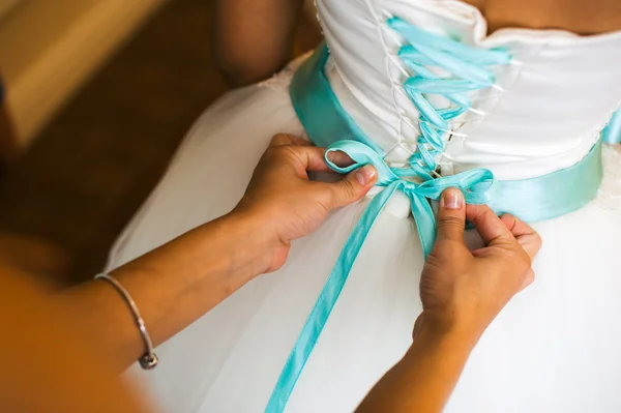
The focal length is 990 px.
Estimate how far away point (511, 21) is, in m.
0.659
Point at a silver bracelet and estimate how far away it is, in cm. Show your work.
Position in the image: (139, 323)
Endpoints: (110, 275), (155, 365)
Size in pixels = sqrt((155 - 110)^2 + (365 - 275)^2) = 101 px
Physical size ≈ 6.9 cm
Distance = focal length * physical size / size in pixels = 990 * 6.9 / 101 = 67.6 cm
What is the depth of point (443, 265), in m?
0.708
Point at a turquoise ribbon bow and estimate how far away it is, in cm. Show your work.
Position in the image: (415, 190)
Endpoints: (326, 161), (490, 199)
Size in pixels = sqrt((490 - 326)^2 + (199 - 161)^2) = 168 px
Physical size ≈ 12.8 cm
Distance = focal length * physical size / size in pixels = 990 * 12.8 / 168 = 75.4 cm
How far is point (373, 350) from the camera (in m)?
0.753
